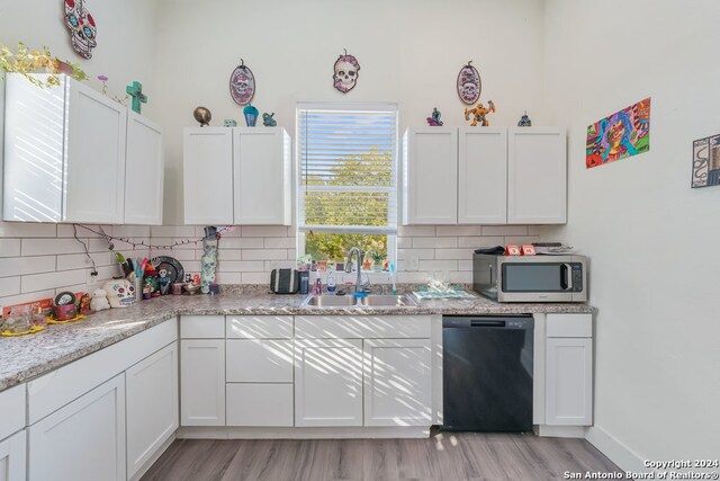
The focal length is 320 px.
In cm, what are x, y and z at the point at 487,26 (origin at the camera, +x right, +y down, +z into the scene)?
(108, -180, 272)

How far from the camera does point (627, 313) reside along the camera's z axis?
1860 millimetres

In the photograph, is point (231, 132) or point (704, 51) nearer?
point (704, 51)

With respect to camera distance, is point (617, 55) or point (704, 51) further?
point (617, 55)

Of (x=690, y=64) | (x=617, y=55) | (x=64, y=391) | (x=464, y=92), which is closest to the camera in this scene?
(x=64, y=391)

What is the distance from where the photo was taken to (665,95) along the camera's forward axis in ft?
5.35

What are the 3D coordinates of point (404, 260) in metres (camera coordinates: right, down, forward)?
(0.38, 0.17, 2.72)

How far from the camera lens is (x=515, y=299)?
218 cm

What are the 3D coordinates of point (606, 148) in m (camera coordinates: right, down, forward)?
(1.55, -0.58, 2.02)

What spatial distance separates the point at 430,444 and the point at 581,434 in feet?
3.35

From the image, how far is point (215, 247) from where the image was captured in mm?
2648

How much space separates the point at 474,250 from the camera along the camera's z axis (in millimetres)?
2715

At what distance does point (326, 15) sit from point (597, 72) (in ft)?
6.84

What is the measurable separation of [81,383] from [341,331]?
128 cm

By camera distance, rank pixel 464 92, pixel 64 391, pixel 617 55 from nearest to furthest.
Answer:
pixel 64 391 < pixel 617 55 < pixel 464 92

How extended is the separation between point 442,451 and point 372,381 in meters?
0.60

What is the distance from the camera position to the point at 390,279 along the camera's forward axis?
8.86 feet

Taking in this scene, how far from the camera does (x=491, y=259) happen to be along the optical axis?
230 centimetres

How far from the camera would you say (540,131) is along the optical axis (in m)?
2.39

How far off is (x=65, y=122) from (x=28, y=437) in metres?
1.36

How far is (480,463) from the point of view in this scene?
6.26ft

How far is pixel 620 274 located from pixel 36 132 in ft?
10.5

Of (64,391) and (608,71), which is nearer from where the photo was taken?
(64,391)
